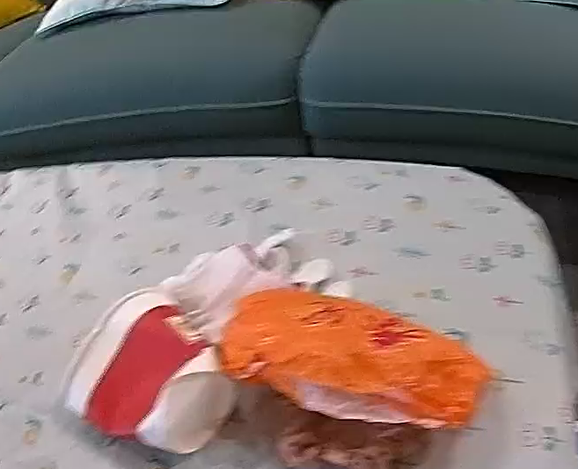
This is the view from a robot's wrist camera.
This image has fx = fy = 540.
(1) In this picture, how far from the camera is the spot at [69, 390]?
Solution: 291 millimetres
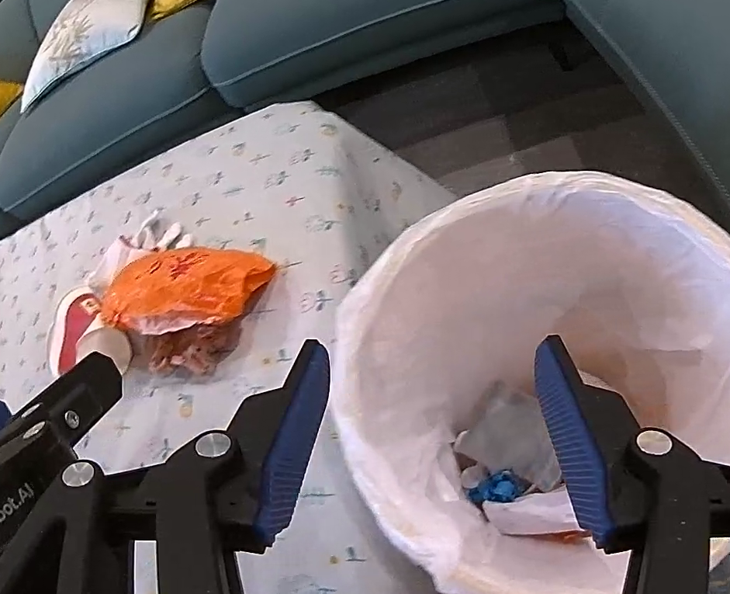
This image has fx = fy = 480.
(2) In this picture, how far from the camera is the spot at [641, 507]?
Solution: 68 millimetres
